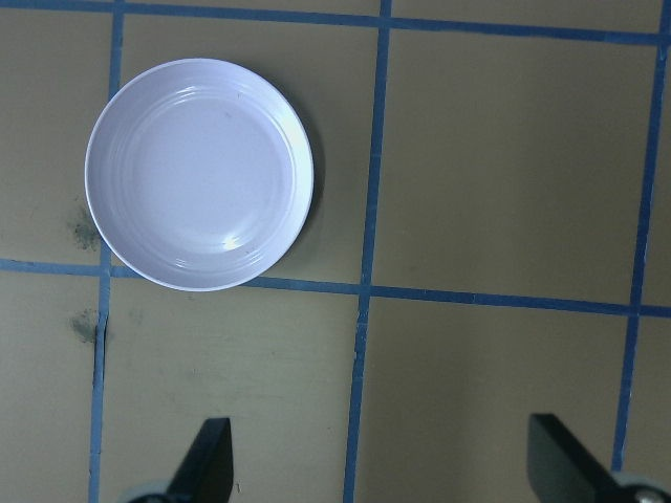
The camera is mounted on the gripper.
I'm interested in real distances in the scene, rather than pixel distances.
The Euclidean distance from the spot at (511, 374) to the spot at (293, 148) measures 28.1 centimetres.
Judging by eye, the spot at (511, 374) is 43.6 centimetres from the camera.
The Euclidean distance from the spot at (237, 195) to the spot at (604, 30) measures 35.2 centimetres.
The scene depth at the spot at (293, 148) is 42.4 centimetres.
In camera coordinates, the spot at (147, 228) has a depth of 43.7 centimetres.
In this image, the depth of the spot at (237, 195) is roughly 43.6 centimetres.
